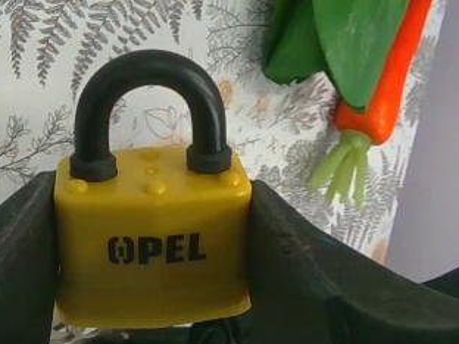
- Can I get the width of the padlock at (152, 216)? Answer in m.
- Approximately 0.042 metres.
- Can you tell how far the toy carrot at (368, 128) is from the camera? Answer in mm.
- It's roughly 408 millimetres from the lens.
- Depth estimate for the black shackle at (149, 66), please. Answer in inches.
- Around 4.6 inches.
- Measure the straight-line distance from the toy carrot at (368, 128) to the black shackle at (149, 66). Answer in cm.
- Roughly 32.8 centimetres.
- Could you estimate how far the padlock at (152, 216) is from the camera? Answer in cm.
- Looks like 12.2 centimetres.
